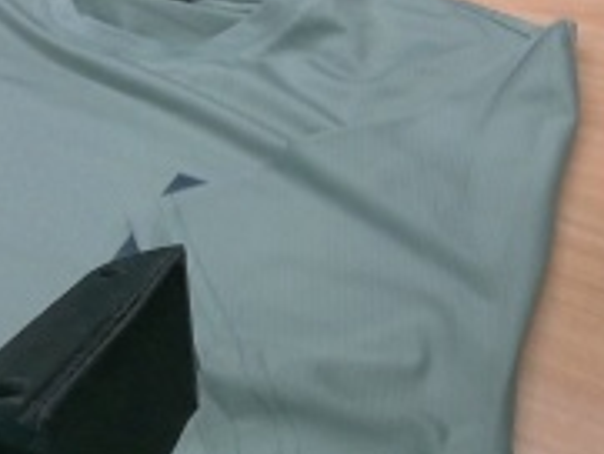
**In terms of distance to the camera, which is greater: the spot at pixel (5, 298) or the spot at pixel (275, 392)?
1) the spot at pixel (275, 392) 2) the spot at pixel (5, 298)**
2) the spot at pixel (5, 298)

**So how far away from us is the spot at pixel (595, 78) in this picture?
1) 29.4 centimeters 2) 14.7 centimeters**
1) 29.4 centimeters

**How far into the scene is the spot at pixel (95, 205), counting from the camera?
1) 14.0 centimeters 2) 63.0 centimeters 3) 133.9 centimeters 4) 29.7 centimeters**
4) 29.7 centimeters

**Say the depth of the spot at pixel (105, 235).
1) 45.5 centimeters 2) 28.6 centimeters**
2) 28.6 centimeters

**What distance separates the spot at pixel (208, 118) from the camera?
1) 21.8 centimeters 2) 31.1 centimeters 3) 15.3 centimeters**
2) 31.1 centimeters

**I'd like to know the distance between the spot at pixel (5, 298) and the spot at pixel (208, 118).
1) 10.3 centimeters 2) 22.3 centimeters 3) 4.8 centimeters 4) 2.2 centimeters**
1) 10.3 centimeters

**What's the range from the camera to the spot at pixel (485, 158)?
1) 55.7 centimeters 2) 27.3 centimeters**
2) 27.3 centimeters

